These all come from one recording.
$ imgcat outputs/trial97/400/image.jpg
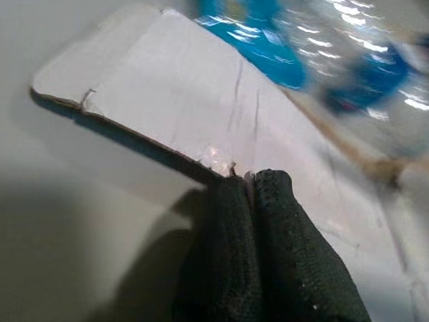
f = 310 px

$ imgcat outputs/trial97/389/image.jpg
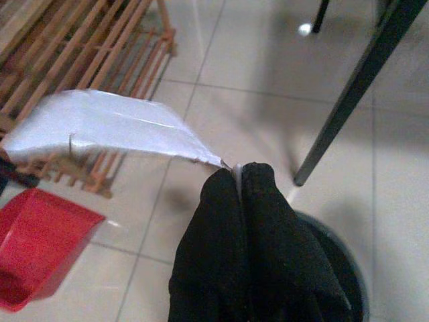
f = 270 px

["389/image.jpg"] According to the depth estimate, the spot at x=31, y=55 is 55.7 centimeters from the camera.
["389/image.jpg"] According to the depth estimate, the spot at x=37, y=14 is 43.9 centimeters from the camera.
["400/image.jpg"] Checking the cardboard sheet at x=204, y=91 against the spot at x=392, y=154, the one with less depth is the cardboard sheet at x=204, y=91.
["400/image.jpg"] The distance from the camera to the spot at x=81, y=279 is 7.4 centimeters.
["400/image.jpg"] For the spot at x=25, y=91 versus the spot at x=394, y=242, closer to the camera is the spot at x=25, y=91.
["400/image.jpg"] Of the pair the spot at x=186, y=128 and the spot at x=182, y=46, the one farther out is the spot at x=182, y=46.
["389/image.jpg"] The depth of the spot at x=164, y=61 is 93.8 centimeters.
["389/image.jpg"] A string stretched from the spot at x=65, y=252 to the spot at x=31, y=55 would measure 47.0 centimeters.
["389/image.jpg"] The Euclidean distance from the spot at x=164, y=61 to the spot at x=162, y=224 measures 55.5 centimeters.
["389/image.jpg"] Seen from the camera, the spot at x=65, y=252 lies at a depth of 69.2 centimeters.
